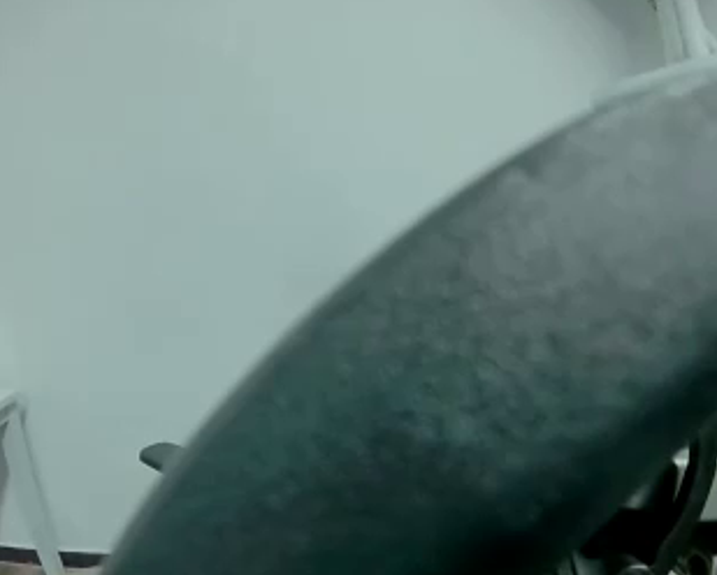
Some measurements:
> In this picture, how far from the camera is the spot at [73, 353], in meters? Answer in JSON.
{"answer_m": 0.769}
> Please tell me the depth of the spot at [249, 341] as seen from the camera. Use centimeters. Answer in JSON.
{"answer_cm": 95.1}
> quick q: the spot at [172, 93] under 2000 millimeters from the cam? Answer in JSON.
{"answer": true}
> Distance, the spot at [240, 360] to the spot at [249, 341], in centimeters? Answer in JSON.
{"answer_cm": 6.1}
